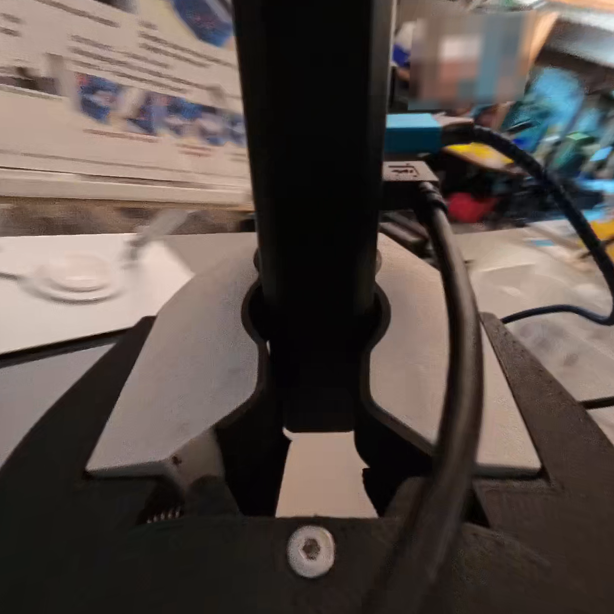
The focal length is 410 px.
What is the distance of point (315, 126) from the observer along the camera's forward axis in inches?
2.46

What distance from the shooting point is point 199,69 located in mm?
304

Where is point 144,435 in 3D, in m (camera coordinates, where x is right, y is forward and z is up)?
(-0.027, 0.071, -0.021)

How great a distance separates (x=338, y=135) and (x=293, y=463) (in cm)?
29.2

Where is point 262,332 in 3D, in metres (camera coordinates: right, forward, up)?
(-0.012, 0.109, -0.006)

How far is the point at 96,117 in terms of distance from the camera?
0.263 meters

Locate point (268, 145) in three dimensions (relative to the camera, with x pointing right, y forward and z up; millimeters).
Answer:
(-6, 65, 27)

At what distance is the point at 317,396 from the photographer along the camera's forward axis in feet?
0.329

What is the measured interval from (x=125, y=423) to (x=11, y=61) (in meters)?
0.261

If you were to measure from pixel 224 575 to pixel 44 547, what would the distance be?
0.026m

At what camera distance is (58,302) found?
0.366 m

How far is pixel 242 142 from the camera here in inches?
13.73

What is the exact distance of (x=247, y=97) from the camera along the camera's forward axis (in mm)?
61

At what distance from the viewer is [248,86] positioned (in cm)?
6.0

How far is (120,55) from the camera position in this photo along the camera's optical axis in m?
0.264
